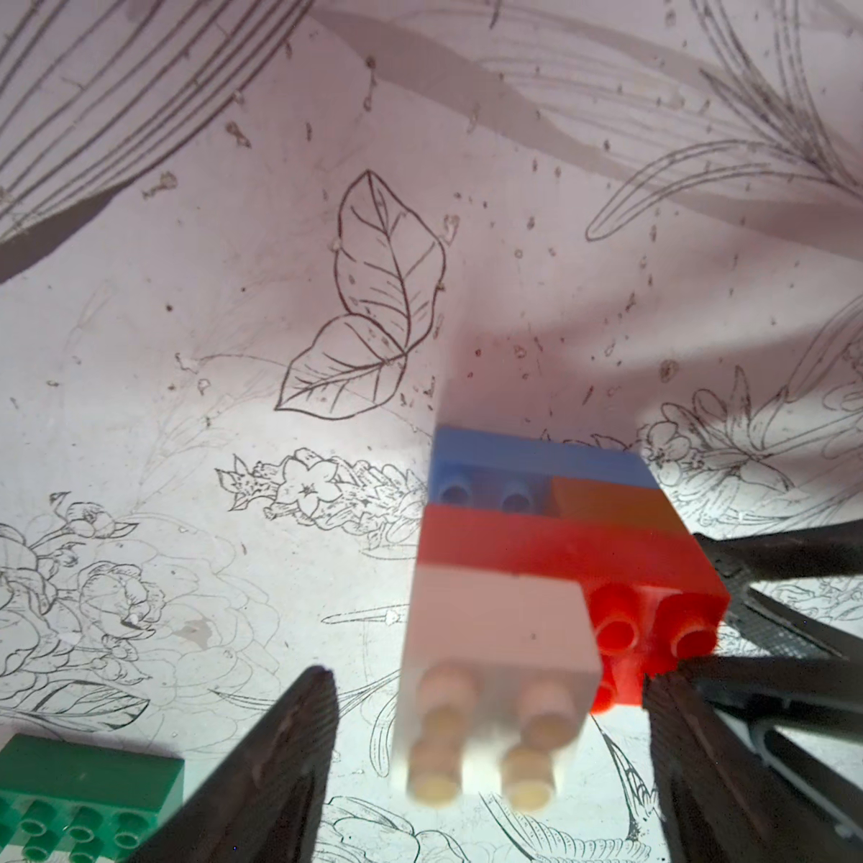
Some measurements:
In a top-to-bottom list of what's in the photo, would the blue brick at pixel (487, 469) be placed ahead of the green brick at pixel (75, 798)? Yes
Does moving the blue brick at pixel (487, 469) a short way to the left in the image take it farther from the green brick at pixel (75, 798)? No
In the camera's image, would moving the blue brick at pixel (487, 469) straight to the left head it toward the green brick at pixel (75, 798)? Yes
